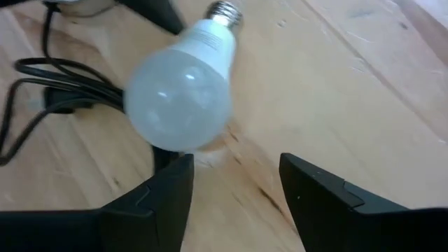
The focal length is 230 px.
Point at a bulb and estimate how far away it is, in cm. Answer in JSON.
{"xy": [178, 101], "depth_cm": 10.9}
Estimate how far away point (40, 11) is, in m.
0.194
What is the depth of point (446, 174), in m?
0.126
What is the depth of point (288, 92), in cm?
14.8
